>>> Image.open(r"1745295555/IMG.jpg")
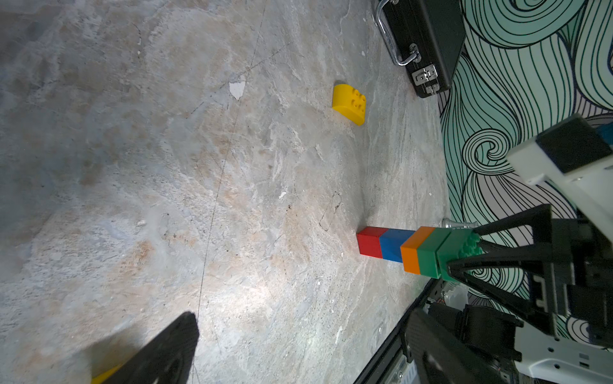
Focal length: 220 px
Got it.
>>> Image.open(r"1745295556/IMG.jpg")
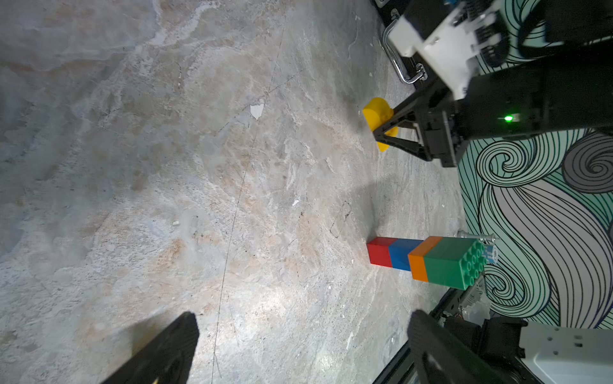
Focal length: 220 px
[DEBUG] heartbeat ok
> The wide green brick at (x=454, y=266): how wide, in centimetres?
6.8 cm
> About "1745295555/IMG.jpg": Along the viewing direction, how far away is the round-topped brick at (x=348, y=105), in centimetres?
30.2 cm
